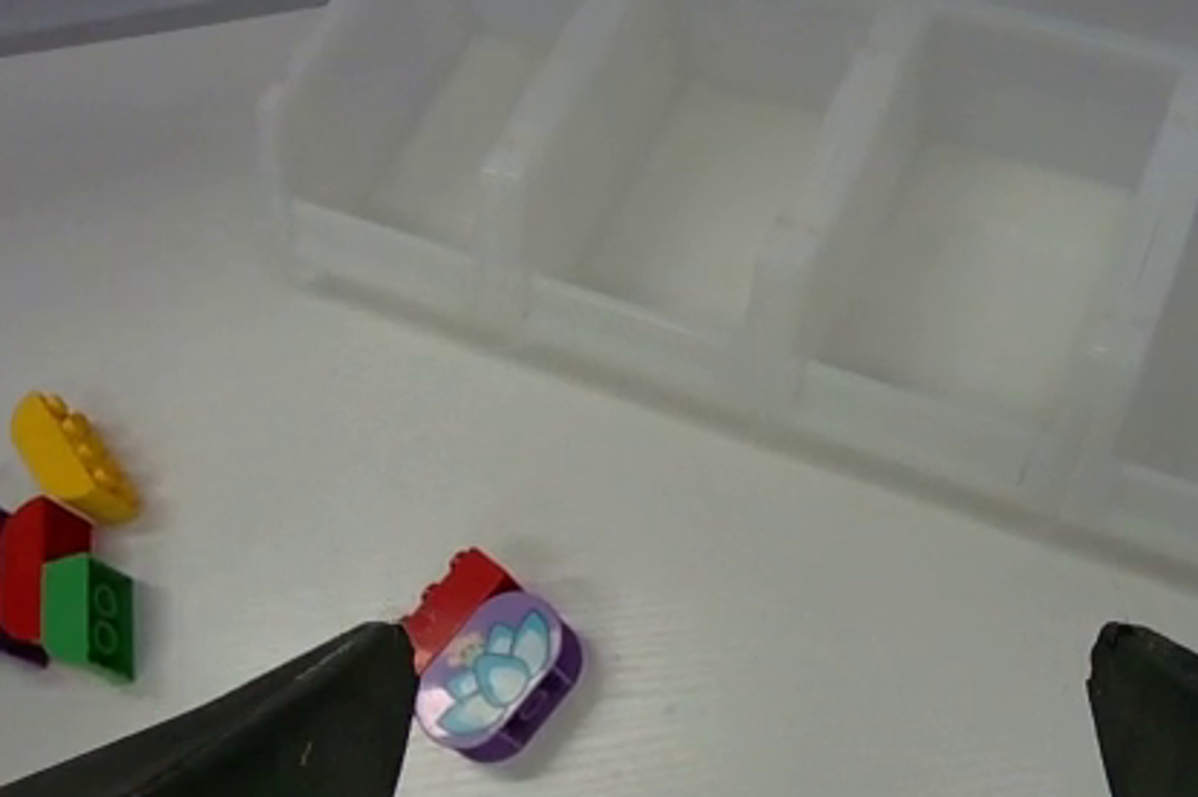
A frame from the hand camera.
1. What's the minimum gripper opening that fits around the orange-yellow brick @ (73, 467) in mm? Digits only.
29
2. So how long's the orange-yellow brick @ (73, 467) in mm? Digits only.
66
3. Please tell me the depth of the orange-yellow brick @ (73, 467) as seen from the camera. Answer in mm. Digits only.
464
